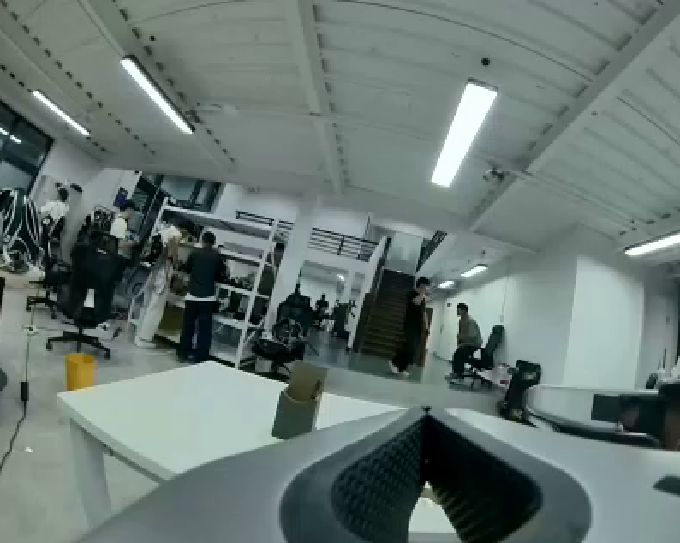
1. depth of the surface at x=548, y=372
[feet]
7.8 ft
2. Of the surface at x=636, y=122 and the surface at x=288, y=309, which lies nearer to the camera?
The surface at x=636, y=122
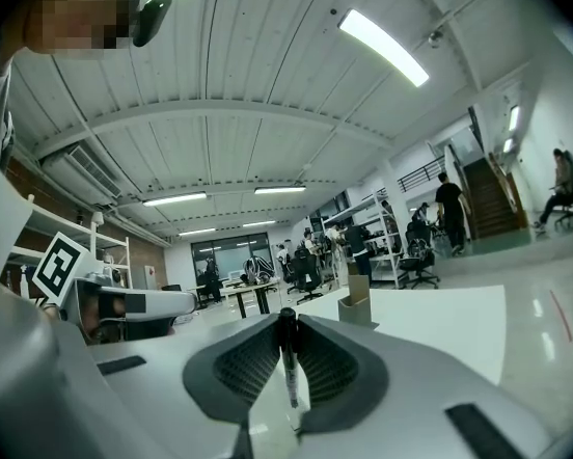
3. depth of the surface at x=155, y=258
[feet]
14.4 ft
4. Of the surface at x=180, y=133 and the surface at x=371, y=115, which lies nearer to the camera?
The surface at x=180, y=133
